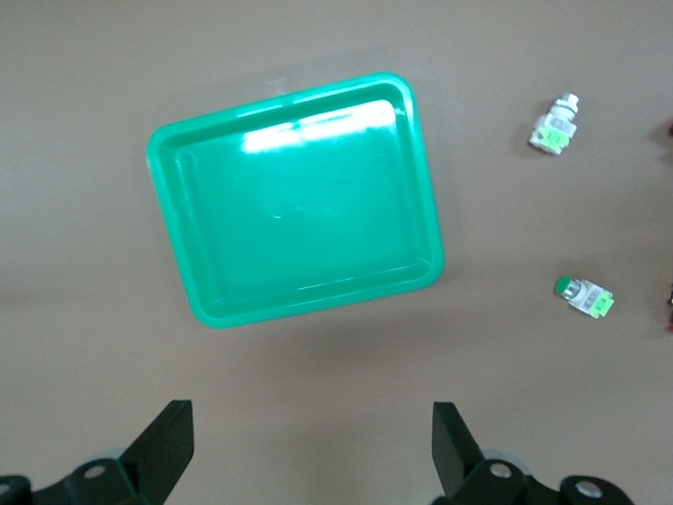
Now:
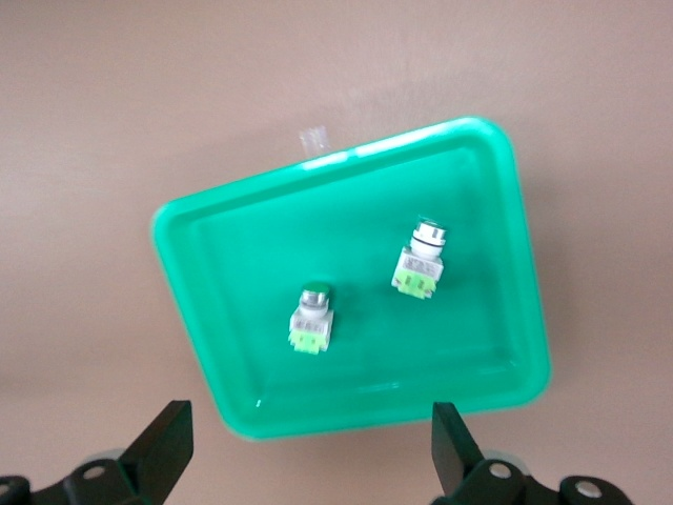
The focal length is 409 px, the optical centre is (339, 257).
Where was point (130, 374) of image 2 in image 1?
[110, 284]
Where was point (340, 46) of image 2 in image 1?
[299, 22]
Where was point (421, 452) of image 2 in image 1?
[353, 344]
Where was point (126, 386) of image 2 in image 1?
[105, 296]
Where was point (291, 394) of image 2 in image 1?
[250, 296]
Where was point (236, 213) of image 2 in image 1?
[214, 142]
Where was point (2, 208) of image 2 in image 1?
[8, 134]
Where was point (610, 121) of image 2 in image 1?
[477, 85]
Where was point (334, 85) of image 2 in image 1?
[294, 50]
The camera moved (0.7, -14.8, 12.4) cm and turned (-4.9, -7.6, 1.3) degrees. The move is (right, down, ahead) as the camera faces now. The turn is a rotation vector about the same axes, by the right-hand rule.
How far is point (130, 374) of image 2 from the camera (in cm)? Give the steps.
In image 1: (110, 284)
Lens distortion: small
Without the rotation = (110, 284) rotated by (4.9, 7.6, -1.3) degrees = (177, 253)
Disparity in y = 253 - 374 = -121 px
Pixels from centre = 253 - 257 = -4 px
Depth = (focal length · move down - pixels from centre · move ahead) / disparity = (409 · (-14.8) - (-4) · 12.4) / (-121) = (-6053.2 - (-49.6)) / (-121) = -6003.6 / (-121) = 49.6 cm
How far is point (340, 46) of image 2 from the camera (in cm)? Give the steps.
In image 1: (299, 22)
Lens distortion: small
Without the rotation = (299, 22) rotated by (4.9, 7.6, -1.3) degrees = (347, -25)
Disparity in y = -25 - 46 = -71 px
Pixels from centre = -25 - 257 = -282 px
Depth = (focal length · move down - pixels from centre · move ahead) / disparity = (409 · (-14.8) - (-282) · 12.4) / (-71) = (-6053.2 - (-3496.8)) / (-71) = -2556.4 / (-71) = 36.0 cm
